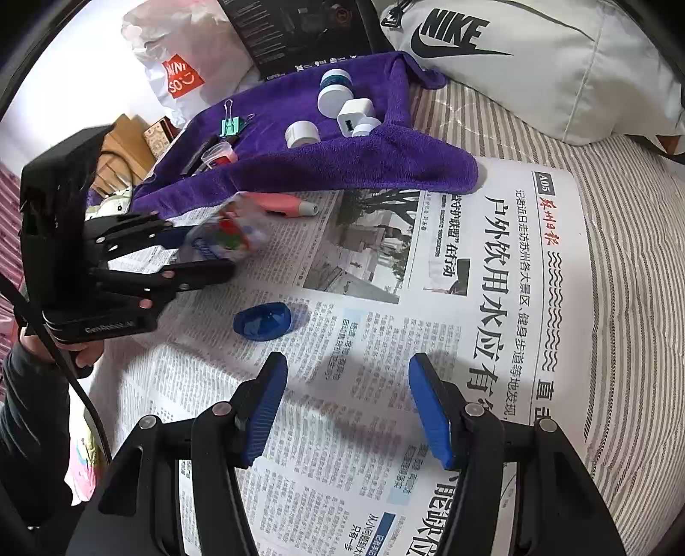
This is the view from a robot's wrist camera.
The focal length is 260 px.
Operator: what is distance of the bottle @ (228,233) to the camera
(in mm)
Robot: 158 mm
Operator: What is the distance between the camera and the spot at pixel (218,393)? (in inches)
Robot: 5 in
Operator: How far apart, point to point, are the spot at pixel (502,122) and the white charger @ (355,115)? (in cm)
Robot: 14 cm
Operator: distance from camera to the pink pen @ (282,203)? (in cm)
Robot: 18 cm
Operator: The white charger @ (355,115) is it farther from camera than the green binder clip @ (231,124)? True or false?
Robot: false
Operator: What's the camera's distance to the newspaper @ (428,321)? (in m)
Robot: 0.13 m
